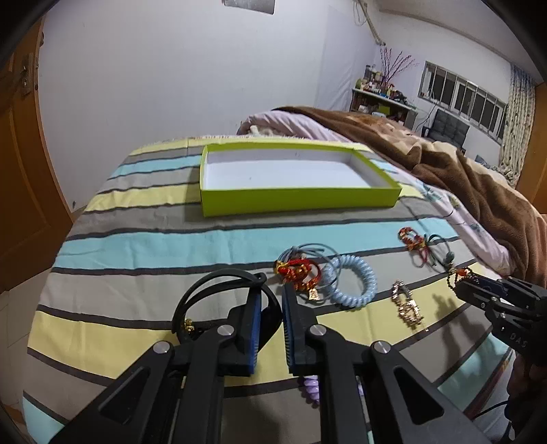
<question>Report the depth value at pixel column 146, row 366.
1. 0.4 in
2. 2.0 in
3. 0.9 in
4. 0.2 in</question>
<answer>2. 2.0 in</answer>
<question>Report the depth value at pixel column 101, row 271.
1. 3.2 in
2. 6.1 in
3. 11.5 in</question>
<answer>2. 6.1 in</answer>
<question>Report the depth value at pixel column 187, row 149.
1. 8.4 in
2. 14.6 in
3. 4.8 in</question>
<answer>2. 14.6 in</answer>
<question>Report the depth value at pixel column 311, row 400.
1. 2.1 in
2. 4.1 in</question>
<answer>2. 4.1 in</answer>
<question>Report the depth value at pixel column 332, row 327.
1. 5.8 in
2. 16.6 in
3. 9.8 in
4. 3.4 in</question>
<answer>1. 5.8 in</answer>
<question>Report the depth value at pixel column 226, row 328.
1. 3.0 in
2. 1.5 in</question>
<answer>1. 3.0 in</answer>
